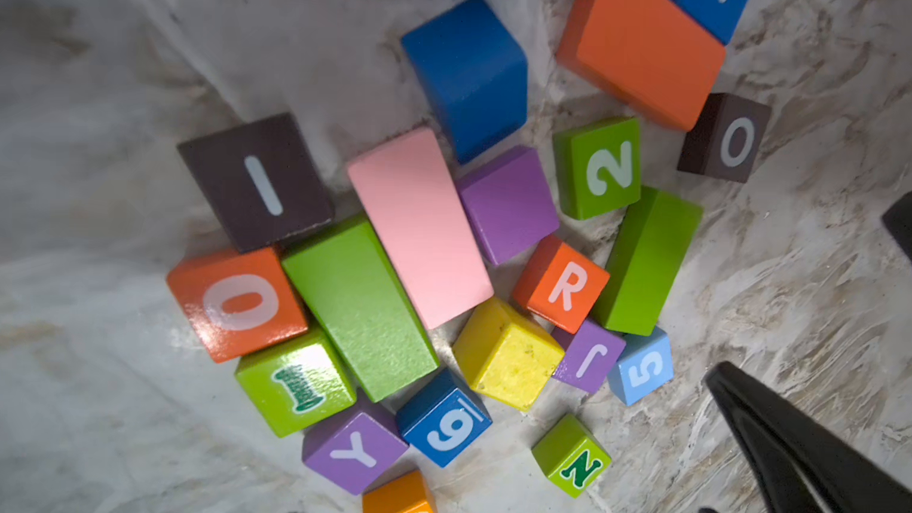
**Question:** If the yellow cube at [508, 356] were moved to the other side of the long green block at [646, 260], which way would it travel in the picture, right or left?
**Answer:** Right.

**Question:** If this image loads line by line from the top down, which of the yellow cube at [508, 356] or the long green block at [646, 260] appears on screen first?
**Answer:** The long green block.

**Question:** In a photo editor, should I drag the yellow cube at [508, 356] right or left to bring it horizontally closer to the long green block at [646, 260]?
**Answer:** Right.

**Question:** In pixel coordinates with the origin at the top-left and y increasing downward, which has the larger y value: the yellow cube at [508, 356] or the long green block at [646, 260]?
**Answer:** The yellow cube.

